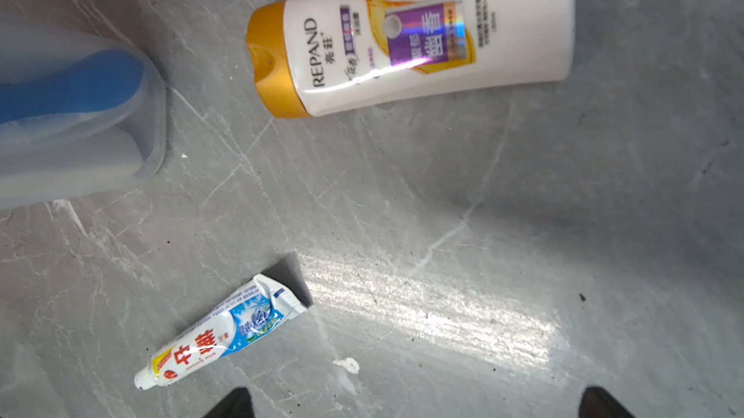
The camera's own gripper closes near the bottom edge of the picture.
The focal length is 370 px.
Query: State the distance between the gripper fingertips and the purple-label bottle at (x=414, y=27). Answer in a sentence.
Result: The straight-line distance between the gripper tips and the purple-label bottle at (x=414, y=27) is 0.106 m.
